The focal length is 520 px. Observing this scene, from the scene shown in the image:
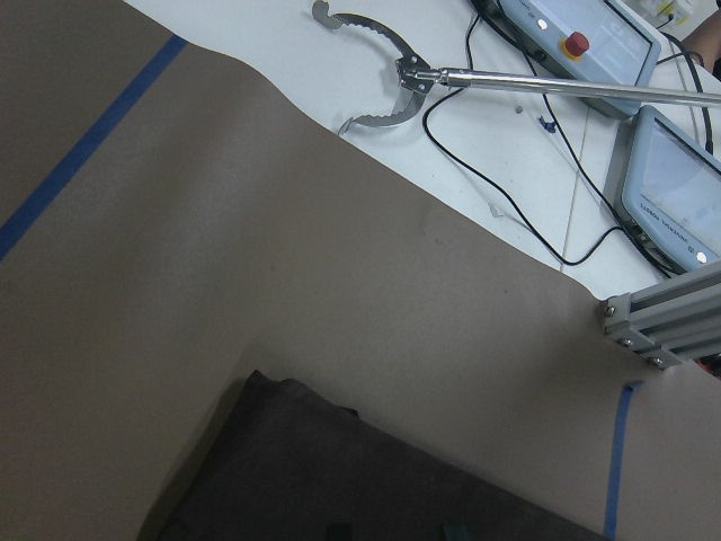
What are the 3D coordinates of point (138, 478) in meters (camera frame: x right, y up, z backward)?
(-0.104, -0.095, -0.244)

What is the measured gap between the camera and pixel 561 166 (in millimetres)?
635

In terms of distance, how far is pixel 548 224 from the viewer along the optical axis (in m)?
0.59

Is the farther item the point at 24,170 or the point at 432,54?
the point at 432,54

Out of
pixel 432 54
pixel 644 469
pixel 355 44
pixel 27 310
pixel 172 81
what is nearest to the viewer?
pixel 27 310

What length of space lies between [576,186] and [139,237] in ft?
1.72

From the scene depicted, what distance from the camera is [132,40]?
1.065ft

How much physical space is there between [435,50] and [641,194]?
0.995 feet

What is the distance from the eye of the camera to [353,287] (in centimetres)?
32.9

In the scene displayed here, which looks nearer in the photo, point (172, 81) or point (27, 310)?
point (27, 310)

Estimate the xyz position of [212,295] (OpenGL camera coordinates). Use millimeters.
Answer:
(-82, -12, -289)

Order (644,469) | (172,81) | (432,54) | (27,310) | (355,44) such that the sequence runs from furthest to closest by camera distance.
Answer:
(432,54)
(355,44)
(644,469)
(172,81)
(27,310)

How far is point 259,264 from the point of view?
308mm

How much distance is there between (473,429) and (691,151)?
1.999 ft

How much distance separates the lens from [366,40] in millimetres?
564

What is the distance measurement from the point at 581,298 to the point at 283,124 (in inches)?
10.32

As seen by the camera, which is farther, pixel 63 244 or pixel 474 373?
pixel 474 373

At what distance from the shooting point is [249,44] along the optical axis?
0.49 metres

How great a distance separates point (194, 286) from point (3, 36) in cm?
17.7

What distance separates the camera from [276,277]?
30.9cm

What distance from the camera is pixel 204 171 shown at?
31.3cm

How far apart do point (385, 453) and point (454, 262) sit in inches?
5.60

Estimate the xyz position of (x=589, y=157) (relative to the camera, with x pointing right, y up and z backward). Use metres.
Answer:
(0.290, 0.148, -0.665)
